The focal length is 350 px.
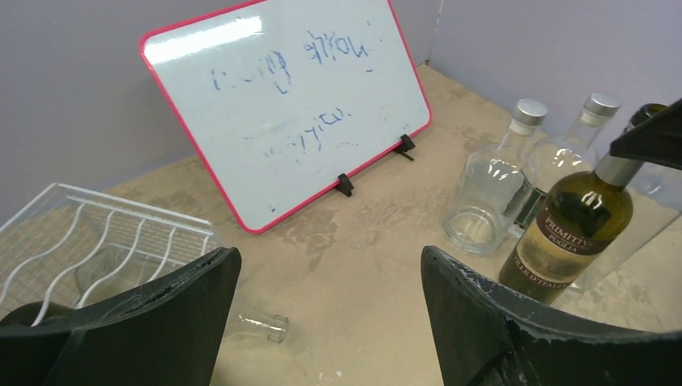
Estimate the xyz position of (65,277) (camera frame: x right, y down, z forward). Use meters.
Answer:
(-0.386, 0.111, 0.470)

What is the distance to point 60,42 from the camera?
44.2cm

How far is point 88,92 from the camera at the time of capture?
1.612ft

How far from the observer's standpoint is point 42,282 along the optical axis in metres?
0.465

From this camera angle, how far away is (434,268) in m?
0.126

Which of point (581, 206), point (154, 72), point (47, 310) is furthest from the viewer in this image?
point (154, 72)

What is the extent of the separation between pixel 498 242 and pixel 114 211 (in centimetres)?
50.4

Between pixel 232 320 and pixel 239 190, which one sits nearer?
pixel 232 320

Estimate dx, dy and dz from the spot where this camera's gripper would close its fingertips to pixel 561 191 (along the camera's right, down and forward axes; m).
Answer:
(0.221, -0.030, 0.191)

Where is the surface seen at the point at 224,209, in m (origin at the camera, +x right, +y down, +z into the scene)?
(-0.198, 0.021, 0.563)

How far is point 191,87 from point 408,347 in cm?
43.7

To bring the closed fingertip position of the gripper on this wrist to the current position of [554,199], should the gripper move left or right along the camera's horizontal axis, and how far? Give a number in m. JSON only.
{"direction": "right", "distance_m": 0.217}

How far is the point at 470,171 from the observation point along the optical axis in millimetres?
442

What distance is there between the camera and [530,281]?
0.400 metres

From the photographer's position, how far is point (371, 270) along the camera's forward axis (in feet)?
1.629

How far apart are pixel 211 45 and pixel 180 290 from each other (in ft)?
1.499

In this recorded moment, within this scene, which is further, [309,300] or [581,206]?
[309,300]

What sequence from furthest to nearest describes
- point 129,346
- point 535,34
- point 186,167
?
1. point 535,34
2. point 186,167
3. point 129,346

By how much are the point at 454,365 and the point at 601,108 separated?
401 mm

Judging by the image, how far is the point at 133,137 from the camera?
0.569 m

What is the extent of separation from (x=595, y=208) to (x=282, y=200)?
1.279 ft

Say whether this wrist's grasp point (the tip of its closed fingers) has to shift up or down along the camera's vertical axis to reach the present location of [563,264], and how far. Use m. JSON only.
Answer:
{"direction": "down", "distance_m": 0.046}

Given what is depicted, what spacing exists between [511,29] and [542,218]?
21.20 inches

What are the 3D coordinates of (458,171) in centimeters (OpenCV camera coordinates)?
(20.8, -4.6, 63.6)

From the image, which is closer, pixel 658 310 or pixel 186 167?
pixel 658 310

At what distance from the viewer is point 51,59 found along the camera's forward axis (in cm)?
44.7

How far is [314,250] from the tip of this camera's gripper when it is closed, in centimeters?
37.4
